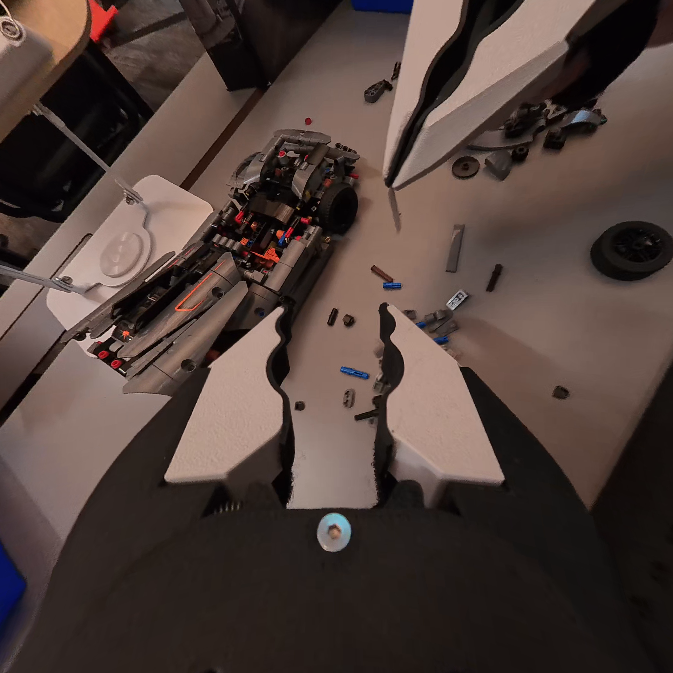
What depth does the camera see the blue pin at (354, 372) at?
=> 238 millimeters
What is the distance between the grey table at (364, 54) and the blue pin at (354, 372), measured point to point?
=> 400 millimeters
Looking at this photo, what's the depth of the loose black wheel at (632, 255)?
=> 202 millimeters
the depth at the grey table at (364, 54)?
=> 353 millimeters
